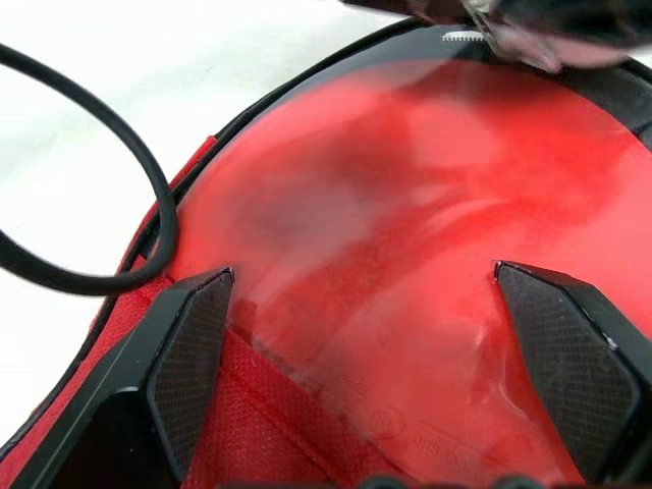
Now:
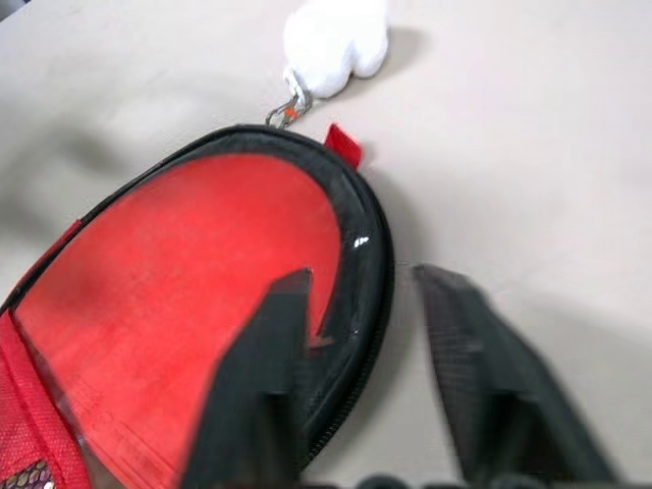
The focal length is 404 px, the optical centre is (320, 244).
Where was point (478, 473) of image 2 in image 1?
on the gripper
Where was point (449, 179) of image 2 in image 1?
out of view
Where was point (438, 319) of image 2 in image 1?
on the gripper
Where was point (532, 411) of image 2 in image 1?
on the gripper
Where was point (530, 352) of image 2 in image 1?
on the gripper
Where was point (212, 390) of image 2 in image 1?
on the gripper
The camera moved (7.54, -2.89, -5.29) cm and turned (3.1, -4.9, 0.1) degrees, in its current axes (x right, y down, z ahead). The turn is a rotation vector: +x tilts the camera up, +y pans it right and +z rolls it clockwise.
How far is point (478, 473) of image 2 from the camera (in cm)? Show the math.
In image 1: it moves with the camera, so can't triangulate
Estimated depth ≈ 7.0 cm
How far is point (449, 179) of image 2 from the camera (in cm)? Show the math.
In image 1: out of view, so can't triangulate
Estimated depth ≈ 17.9 cm
